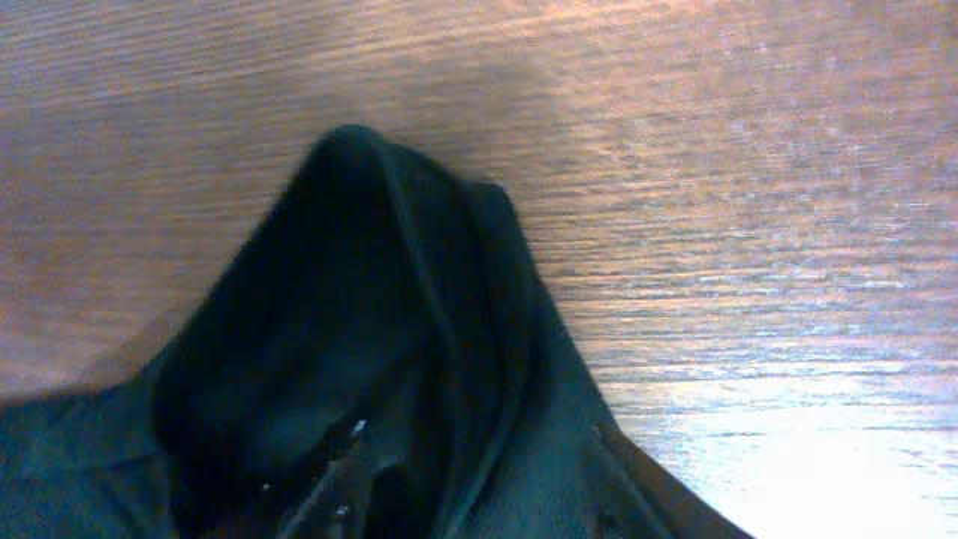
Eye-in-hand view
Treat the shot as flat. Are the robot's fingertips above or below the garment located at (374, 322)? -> Below
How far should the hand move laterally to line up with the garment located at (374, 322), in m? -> 0.029 metres left
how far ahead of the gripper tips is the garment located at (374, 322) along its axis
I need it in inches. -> About 1.9 inches
